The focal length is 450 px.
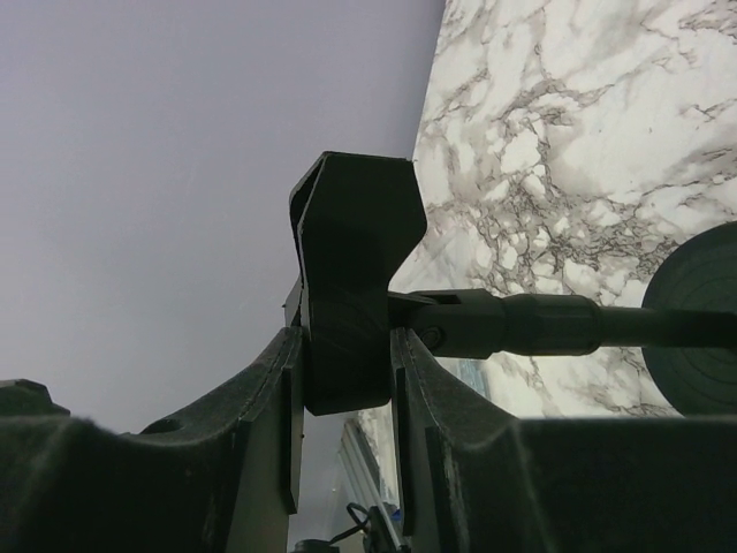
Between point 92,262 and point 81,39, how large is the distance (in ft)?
0.936

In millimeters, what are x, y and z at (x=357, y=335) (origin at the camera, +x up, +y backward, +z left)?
(-17, -133, 4)

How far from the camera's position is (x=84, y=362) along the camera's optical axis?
26.05 inches

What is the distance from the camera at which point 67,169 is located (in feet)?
1.938

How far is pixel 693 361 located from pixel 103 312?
69.7 cm

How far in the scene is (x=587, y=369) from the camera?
1.037 ft

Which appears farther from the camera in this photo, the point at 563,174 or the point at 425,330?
the point at 563,174

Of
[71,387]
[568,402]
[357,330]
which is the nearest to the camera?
[357,330]

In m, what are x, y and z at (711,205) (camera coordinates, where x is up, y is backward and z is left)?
(0.041, -0.248, -0.188)

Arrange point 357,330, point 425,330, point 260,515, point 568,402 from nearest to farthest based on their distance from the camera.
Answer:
point 260,515
point 357,330
point 425,330
point 568,402

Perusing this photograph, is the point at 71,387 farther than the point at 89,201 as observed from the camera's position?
Yes

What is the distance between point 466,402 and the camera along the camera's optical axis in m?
0.083

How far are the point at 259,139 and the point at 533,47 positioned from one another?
385 mm

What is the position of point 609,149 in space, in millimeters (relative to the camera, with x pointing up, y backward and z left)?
(93, -320, -170)

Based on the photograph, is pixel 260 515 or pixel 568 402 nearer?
pixel 260 515

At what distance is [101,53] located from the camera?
1.862 ft

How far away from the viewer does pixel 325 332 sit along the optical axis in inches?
5.14

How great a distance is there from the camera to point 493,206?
17.81 inches

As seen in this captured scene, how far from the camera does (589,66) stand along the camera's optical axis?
0.348 metres

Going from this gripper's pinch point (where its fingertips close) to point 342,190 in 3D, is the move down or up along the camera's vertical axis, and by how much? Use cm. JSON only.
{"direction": "up", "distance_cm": 4.3}

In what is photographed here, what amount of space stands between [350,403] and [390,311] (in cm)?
3.3

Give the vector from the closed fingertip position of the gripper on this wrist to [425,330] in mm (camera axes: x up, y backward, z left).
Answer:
(2, -5, -24)

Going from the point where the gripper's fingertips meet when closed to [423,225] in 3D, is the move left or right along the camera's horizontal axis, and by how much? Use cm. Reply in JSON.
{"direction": "right", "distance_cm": 2.1}

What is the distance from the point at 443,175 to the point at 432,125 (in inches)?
3.68

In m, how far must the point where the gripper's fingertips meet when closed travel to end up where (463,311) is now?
0.041

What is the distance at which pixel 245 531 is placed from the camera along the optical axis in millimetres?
77

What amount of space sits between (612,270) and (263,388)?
28.4 centimetres
